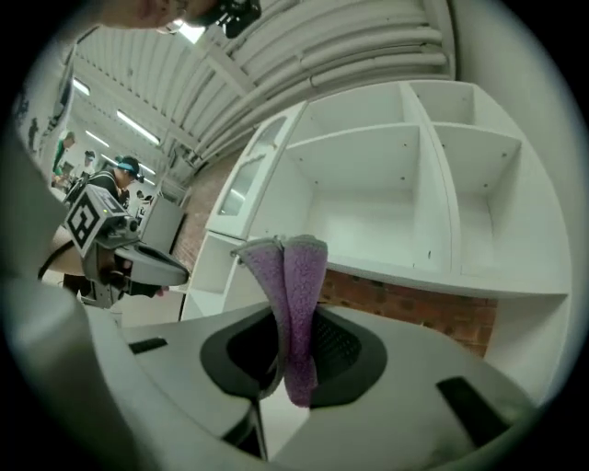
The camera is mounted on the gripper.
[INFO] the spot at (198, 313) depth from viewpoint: 43.8 cm.
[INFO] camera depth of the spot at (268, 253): 9.4 cm.
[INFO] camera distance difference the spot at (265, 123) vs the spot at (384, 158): 29.7 cm.
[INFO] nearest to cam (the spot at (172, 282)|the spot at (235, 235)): The spot at (172, 282).
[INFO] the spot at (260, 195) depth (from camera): 38.0 cm.
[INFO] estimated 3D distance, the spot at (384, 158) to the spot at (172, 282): 54.1 cm.
